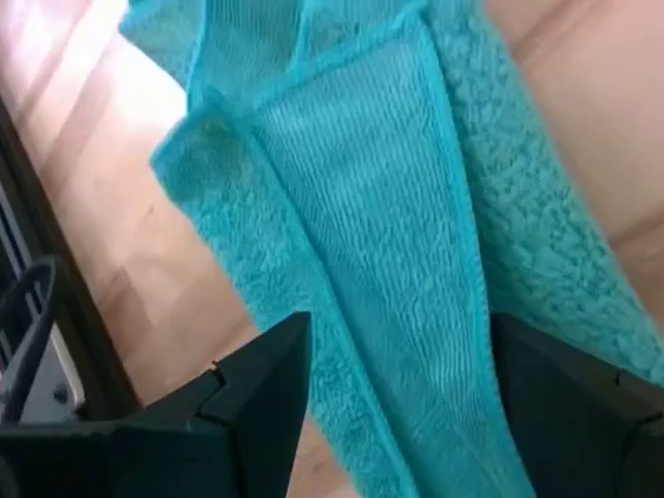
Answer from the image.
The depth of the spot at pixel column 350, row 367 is 0.14 meters.
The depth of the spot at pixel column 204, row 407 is 0.06 meters.
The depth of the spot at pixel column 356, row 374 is 0.14 meters.
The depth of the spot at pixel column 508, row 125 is 0.11 meters.
